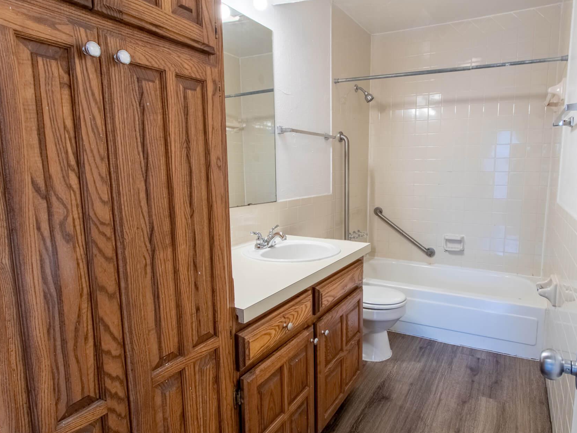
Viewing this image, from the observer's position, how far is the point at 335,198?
8.72 feet

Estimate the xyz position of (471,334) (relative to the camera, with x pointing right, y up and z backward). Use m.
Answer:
(1.33, -0.85, -2.32)

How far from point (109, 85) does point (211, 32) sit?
12.8 inches

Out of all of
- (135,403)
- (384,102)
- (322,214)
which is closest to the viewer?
(135,403)

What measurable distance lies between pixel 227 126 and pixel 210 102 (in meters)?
0.84

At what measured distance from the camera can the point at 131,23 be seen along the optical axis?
0.73 metres

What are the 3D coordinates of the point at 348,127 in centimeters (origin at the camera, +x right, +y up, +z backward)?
(52, 74, -281)

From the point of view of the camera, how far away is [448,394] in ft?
6.06

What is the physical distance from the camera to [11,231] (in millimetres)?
608

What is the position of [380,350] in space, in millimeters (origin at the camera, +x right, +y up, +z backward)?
(638, -912, -2275)

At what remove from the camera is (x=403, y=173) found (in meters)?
3.11

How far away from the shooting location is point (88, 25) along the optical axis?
67cm

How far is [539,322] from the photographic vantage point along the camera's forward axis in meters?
2.07

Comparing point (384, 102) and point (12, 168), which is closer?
point (12, 168)

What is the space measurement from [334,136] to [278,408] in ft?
6.19

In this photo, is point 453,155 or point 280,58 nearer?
point 280,58

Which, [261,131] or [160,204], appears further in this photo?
[261,131]

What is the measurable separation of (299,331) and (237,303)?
1.21 feet

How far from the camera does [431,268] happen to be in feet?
9.83

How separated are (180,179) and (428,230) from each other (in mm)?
2707

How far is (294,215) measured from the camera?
2218 millimetres

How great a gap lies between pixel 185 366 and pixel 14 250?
0.47m

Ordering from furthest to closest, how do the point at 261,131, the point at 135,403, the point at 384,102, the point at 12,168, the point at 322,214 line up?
the point at 384,102
the point at 322,214
the point at 261,131
the point at 135,403
the point at 12,168
